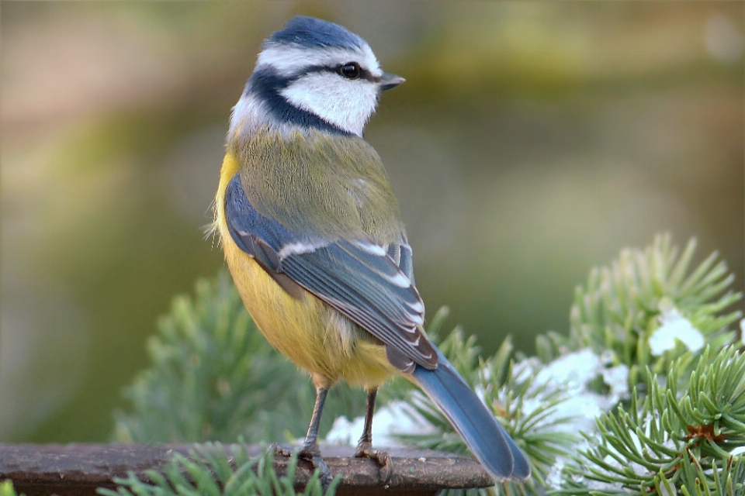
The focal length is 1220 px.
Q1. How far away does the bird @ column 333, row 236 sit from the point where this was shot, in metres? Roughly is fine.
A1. Around 0.27 metres.

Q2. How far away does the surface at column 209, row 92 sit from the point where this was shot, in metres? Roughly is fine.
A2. Around 0.38 metres.

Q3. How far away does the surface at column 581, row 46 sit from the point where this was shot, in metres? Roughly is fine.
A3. Around 0.38 metres.

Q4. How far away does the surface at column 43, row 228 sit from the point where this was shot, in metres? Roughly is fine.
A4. Around 0.37 metres.

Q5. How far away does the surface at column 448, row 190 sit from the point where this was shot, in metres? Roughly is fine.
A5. Around 0.39 metres.

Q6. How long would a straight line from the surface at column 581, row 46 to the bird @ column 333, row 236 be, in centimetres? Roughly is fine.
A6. Around 15 centimetres.

